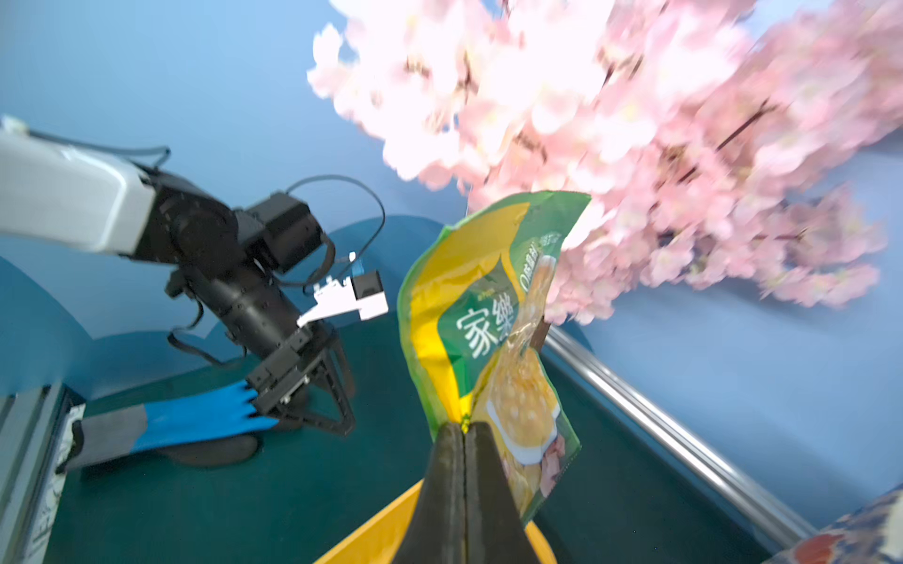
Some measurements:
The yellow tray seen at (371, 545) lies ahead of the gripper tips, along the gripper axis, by 4 in.
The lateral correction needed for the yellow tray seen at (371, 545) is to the left.
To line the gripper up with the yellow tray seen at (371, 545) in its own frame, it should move 3 in to the left and 12 in down.
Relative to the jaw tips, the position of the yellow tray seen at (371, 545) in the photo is lower.
